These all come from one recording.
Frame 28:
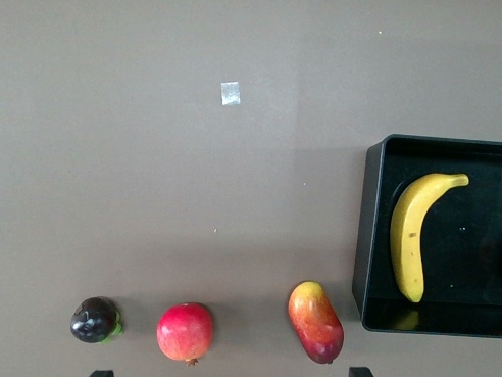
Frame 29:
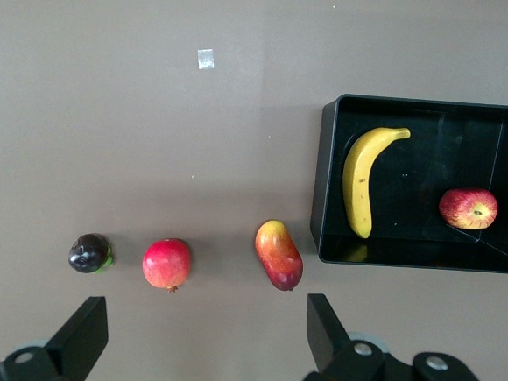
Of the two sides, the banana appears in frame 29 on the right.
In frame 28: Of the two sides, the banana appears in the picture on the right.
